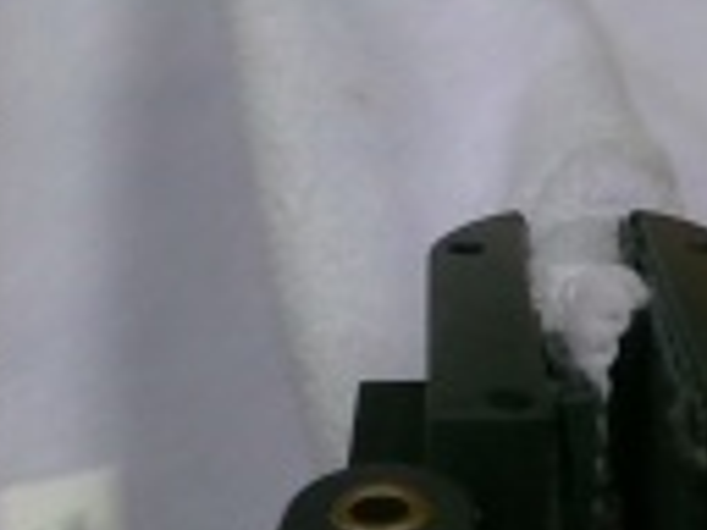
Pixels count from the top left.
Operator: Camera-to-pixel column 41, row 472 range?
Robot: about 20 cm
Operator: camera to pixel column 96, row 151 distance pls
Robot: about 23 cm
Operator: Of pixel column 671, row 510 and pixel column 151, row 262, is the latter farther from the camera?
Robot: yes
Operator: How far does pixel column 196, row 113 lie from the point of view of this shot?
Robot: about 24 cm
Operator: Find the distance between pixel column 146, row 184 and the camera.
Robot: about 23 cm
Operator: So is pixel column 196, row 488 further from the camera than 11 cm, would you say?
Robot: yes
